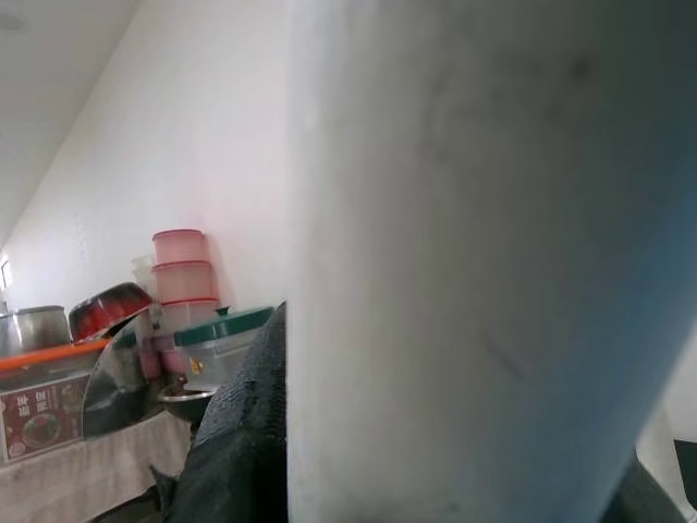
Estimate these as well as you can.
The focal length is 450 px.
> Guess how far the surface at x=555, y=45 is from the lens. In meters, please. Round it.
0.08m.
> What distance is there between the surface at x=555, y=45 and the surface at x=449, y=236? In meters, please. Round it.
Estimated: 0.04m.
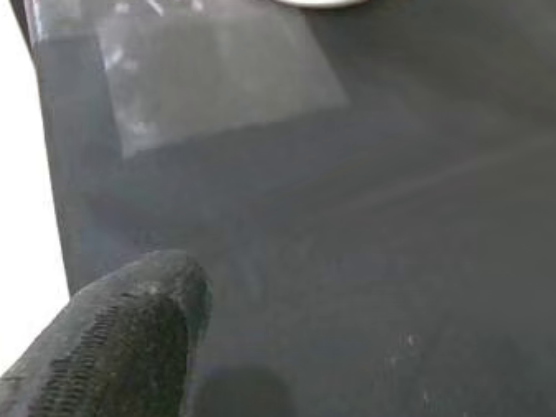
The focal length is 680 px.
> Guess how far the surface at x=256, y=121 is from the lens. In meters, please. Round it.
0.19m.
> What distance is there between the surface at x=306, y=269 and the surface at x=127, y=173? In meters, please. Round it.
Estimated: 0.05m.
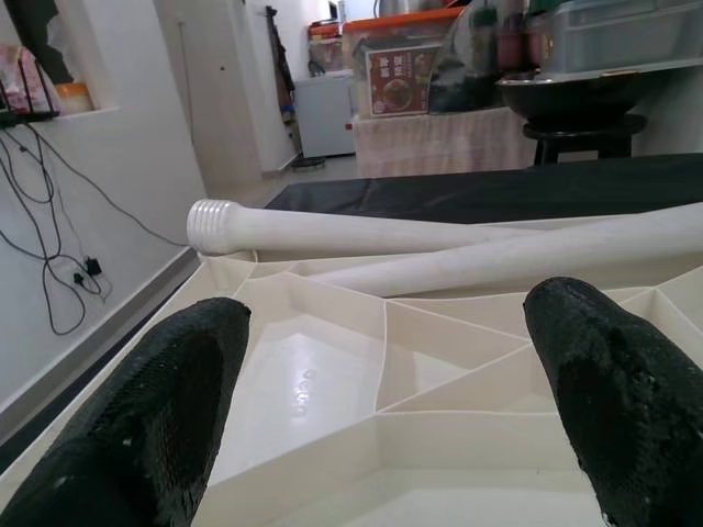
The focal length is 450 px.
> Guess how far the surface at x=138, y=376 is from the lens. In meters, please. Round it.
0.07m.
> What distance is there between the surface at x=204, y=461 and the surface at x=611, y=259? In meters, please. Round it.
Estimated: 0.27m.
